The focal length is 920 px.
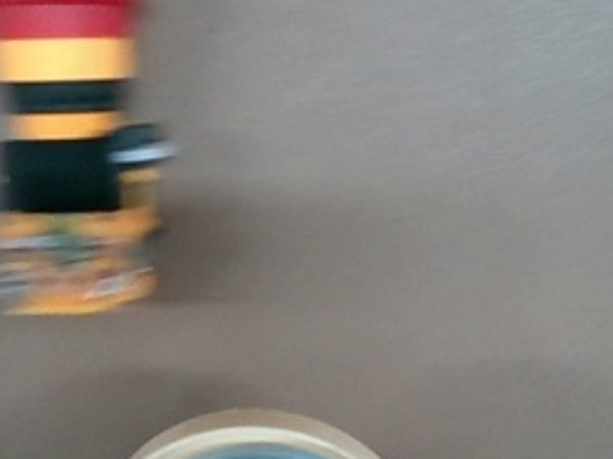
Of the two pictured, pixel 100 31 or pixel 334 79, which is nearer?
pixel 100 31

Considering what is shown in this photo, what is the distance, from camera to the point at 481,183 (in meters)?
0.23

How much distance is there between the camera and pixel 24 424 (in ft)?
0.79

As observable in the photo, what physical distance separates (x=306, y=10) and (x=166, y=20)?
3.5 cm

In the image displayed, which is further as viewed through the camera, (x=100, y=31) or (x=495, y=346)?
(x=495, y=346)

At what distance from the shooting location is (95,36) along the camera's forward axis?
0.663 ft

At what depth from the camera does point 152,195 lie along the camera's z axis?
233 millimetres

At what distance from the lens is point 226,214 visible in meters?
0.23

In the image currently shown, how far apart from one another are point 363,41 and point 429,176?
0.123 ft

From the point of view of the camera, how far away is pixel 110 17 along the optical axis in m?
0.20

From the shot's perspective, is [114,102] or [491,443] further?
[491,443]

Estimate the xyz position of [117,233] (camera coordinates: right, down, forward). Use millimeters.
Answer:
(-43, 1, 209)

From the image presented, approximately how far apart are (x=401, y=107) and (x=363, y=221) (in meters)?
0.03

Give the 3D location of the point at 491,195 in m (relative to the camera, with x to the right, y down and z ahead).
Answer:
(0.047, -0.009, 0.232)

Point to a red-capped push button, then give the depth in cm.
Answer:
(62,126), 20.5 cm

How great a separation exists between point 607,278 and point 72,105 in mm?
138

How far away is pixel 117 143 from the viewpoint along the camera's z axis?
0.21m

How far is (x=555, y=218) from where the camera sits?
232 mm
